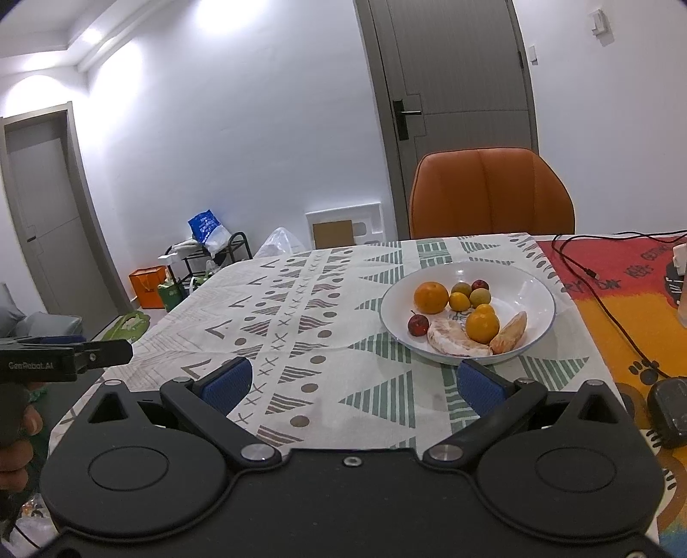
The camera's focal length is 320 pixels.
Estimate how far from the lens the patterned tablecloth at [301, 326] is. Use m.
0.440

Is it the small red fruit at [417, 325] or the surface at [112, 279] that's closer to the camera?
small red fruit at [417, 325]

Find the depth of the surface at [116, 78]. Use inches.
65.0

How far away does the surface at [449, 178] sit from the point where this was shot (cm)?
81.5

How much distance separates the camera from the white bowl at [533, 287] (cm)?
36.1

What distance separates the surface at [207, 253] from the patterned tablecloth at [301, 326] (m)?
1.904

